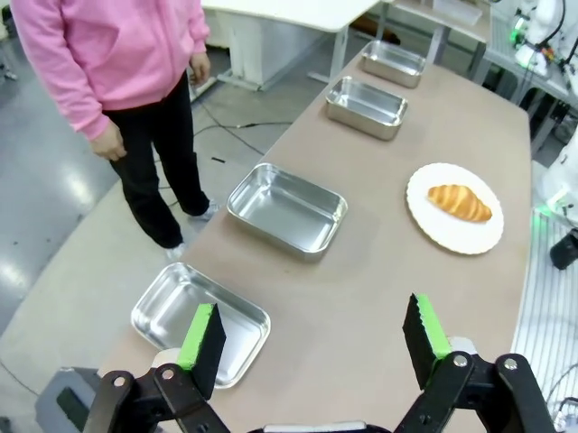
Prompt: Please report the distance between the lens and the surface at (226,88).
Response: I'd estimate 87.5 inches.

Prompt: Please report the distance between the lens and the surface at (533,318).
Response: I'd estimate 24.9 inches.

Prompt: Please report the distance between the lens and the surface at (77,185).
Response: I'd estimate 68.3 inches.

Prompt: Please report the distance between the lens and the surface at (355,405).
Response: I'd estimate 16.5 inches.

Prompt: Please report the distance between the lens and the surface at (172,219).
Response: I'd estimate 54.2 inches.

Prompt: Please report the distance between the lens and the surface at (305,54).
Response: I'd estimate 98.3 inches.

